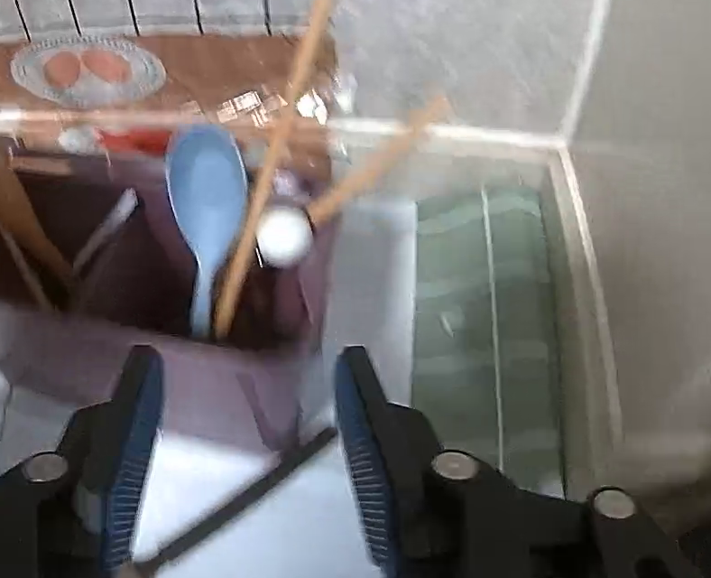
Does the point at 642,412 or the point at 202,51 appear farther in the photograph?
the point at 202,51

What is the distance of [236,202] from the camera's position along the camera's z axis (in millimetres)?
222

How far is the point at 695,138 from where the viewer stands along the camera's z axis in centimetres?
18.1

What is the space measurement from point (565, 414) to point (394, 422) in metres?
0.190

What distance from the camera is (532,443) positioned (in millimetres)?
259

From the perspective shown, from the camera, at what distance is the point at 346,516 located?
0.834 feet

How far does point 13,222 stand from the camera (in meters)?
0.232

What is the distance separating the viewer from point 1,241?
248mm

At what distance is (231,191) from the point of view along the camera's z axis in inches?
8.63

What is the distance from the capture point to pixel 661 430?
21.0cm

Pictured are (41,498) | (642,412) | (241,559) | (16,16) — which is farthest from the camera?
(16,16)

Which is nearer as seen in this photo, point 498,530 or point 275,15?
point 498,530

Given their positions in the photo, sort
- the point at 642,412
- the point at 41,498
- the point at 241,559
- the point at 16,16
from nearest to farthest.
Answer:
the point at 41,498
the point at 642,412
the point at 241,559
the point at 16,16

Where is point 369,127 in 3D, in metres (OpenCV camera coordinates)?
(0.010, -0.099, 0.335)

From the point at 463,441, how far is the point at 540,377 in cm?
5.0

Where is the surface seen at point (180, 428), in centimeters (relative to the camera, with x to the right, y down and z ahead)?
(-8.2, 7.0, 25.7)

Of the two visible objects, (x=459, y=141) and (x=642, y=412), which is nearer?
(x=642, y=412)

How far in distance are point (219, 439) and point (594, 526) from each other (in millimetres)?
214

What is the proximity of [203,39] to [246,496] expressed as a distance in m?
0.251

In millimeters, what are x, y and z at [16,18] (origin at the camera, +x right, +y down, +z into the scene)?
(-210, -169, 273)

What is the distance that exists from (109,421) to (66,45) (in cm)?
30.5

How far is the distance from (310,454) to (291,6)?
23.4 cm

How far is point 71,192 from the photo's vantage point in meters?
0.240
